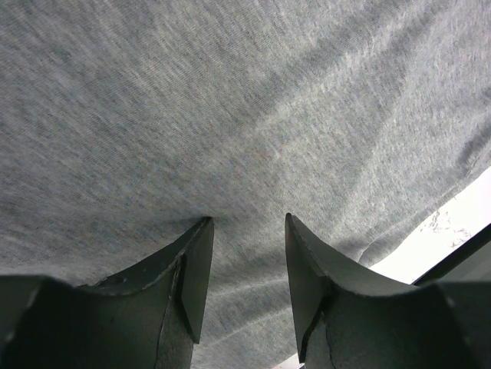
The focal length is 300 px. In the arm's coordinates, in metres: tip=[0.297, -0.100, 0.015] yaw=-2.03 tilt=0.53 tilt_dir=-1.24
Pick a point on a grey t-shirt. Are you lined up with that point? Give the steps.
Grey t-shirt: at (156, 115)
Going straight down, the gripper lands at: (240, 214)
Gap right in the image ~ -0.034 m
Gap up in the image ~ 0.057 m
Image right, in the arm's axes = (cos(yaw), sin(yaw)) = (cos(-2.03), sin(-2.03)) = (-0.443, -0.896)
Image up, in the arm's axes = (-sin(yaw), cos(yaw)) = (0.896, -0.443)
Move = gap right * image right + gap up * image up = -0.034 * (-0.443, -0.896) + 0.057 * (0.896, -0.443) = (0.066, 0.005) m
Goal = tip + move = (0.297, -0.100) + (0.066, 0.005) = (0.363, -0.095) m
Length of the move = sqrt(0.066**2 + 0.005**2) = 0.066 m
Lined up (within 0.02 m)? 0.066 >= 0.02, so no
